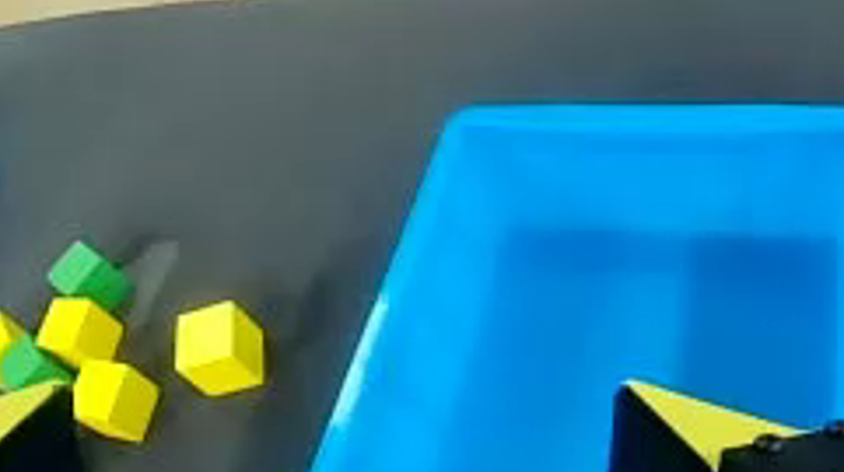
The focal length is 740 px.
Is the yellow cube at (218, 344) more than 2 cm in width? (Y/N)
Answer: Y
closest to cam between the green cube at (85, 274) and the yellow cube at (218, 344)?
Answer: the yellow cube
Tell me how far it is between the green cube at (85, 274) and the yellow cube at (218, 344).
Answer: 12 cm
